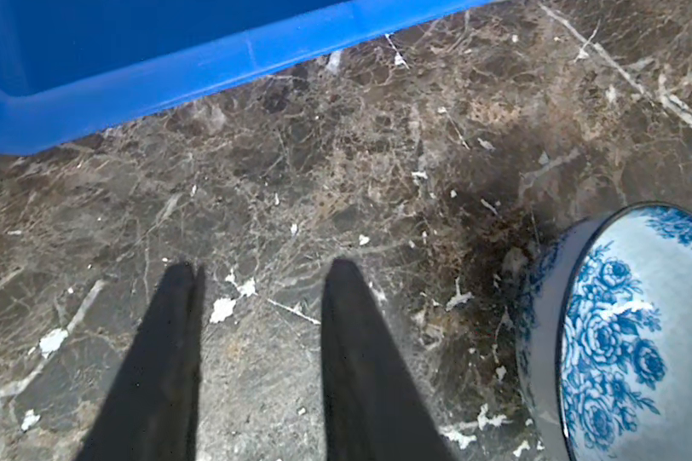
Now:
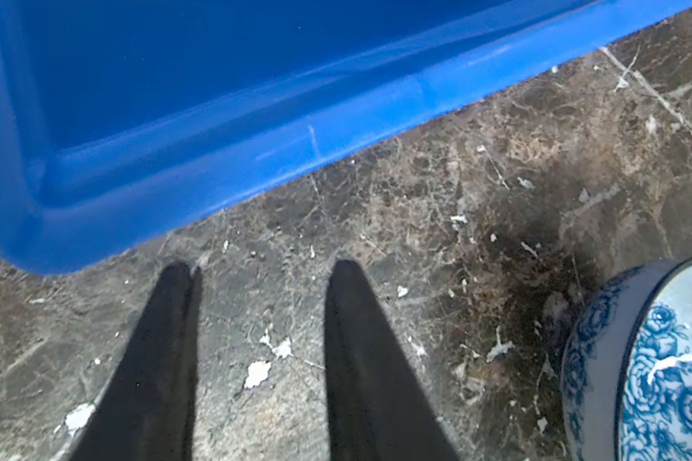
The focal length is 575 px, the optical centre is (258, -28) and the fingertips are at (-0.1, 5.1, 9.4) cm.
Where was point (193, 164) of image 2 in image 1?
[142, 68]
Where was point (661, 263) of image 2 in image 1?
[609, 212]
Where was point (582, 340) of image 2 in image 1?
[532, 283]
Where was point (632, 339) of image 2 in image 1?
[575, 275]
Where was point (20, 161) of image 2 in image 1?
out of view
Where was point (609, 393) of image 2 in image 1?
[552, 326]
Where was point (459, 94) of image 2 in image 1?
[391, 20]
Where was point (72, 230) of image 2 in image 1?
[34, 115]
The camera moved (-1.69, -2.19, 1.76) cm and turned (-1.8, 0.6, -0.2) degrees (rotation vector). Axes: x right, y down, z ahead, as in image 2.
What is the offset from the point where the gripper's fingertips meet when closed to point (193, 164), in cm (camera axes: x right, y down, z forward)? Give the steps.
Match in image 1: (142, 68)
Lens distortion: small
Corrected for the turn = (142, 68) rotated by (1.8, -0.6, 0.2) degrees = (136, 49)
Parallax in y = 49 - 164 = -115 px
Pixels from centre = 49 - (-28) = 77 px
Depth = (focal length * move down - pixels from centre * move ahead) / parallax = (575 * (-2.19) - 77 * 1.76) / (-115) = (-1259.25 - 135.52) / (-115) = -1394.77 / (-115) = 12.1 cm
Right of the camera ~ -1.4 cm
Down from the camera ~ 3.8 cm
Offset = (right, down, depth) - fingertips = (-1.4, 3.8, 12.1) - (-0.1, 5.1, 9.4) = (-1.3, -1.3, 2.7) cm
Between the fingers? no
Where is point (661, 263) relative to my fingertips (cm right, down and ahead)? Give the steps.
Match in image 1: (609, 212)
Lens distortion: small
Corrected for the turn = (609, 212) rotated by (1.8, -0.6, 0.2) degrees = (596, 191)
Parallax in y = 191 - 263 = -72 px
Pixels from centre = 191 - (-28) = 219 px
Depth = (focal length * move down - pixels from centre * move ahead) / parallax = (575 * (-2.19) - 219 * 1.76) / (-72) = (-1259.25 - 385.44) / (-72) = -1644.69 / (-72) = 22.8 cm
Right of the camera ~ 16.1 cm
Down from the camera ~ 10.8 cm
Offset = (right, down, depth) - fingertips = (16.1, 10.8, 22.8) - (-0.1, 5.1, 9.4) = (16.2, 5.7, 13.4) cm
Between the fingers? no
